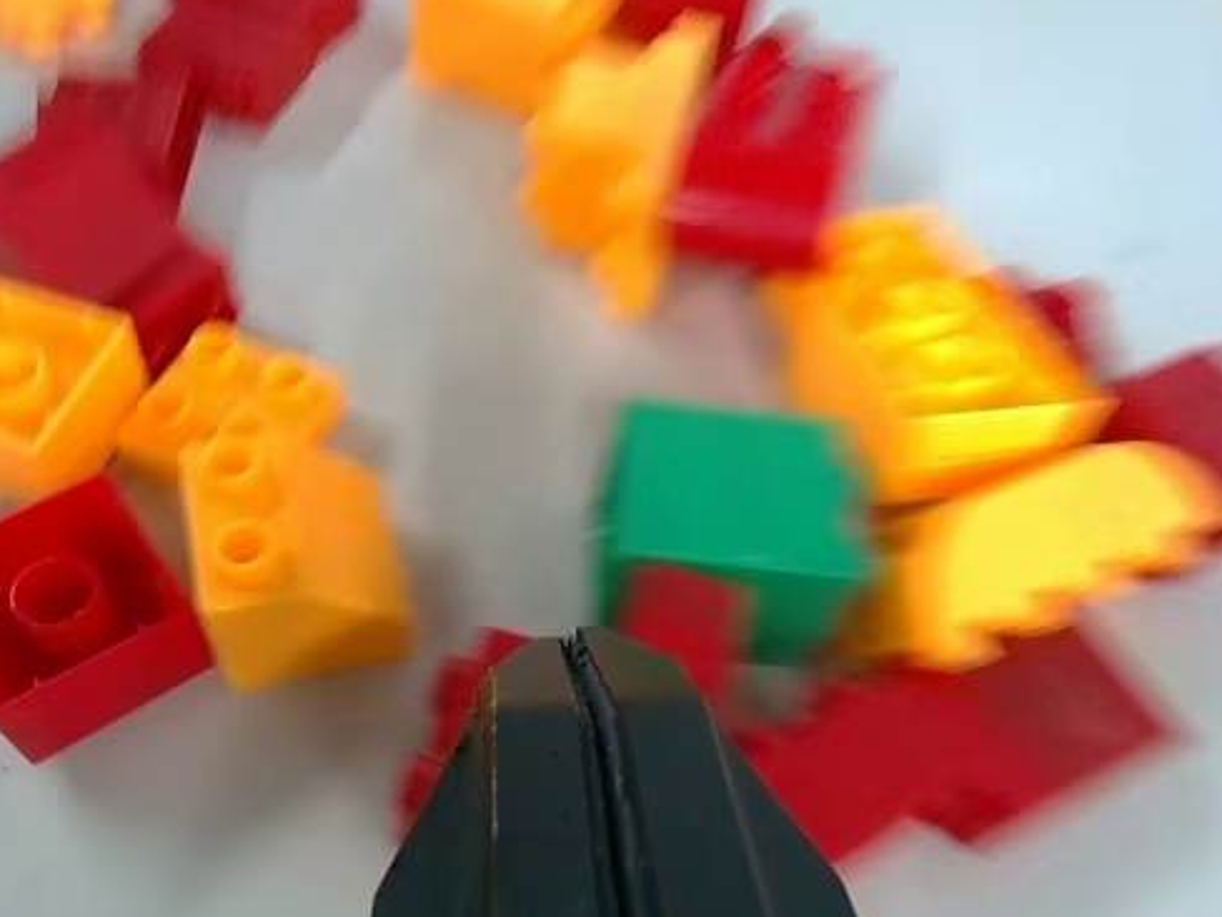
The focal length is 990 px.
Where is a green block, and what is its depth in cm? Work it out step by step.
Position in the image: (742, 497)
Endpoints: (599, 519), (870, 549)
Apparent span = sqrt((870 - 599)^2 + (549 - 519)^2) = 273 px
Real span: about 3.9 cm
Distance = focal length * real span / apparent span = 990 * 3.9 / 273 = 14.1 cm
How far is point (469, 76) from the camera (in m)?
0.21
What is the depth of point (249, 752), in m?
0.14
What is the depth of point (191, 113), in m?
0.20
